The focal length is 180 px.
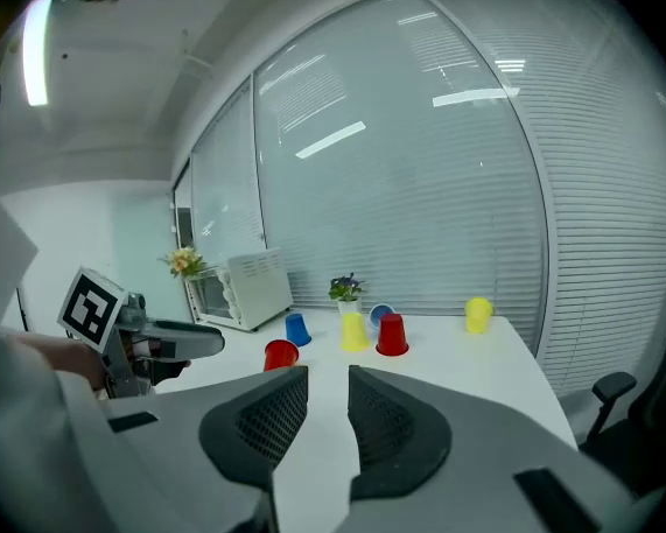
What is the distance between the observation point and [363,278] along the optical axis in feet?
2.064

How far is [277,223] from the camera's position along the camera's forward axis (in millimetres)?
811

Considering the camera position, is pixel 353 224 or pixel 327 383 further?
pixel 353 224

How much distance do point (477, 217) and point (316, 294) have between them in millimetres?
639

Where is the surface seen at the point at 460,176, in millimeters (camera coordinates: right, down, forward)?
(365, -262, 422)

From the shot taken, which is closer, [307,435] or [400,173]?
[307,435]

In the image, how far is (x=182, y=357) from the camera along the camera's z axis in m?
0.137

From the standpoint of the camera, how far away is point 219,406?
0.050 m

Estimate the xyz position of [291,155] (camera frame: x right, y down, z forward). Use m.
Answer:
(-0.185, -0.504, 0.720)

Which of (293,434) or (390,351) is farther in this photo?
(390,351)

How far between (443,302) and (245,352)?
60.2 cm

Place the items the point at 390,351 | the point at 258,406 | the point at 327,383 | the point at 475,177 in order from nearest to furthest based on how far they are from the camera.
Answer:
the point at 258,406 → the point at 327,383 → the point at 390,351 → the point at 475,177

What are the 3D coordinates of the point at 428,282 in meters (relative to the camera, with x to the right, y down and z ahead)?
(0.299, 0.048, 0.513)

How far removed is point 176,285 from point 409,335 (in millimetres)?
2682

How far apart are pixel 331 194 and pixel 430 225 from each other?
36.8 centimetres

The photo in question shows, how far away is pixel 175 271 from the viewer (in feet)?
1.712

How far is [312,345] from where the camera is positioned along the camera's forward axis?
1.399 ft

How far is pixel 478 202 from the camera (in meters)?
0.407

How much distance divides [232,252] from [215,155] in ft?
2.682

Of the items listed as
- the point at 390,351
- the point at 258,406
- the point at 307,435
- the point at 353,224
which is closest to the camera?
the point at 258,406

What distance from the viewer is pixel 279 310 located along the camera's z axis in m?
0.656

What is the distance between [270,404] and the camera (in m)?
0.065

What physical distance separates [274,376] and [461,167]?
0.627m
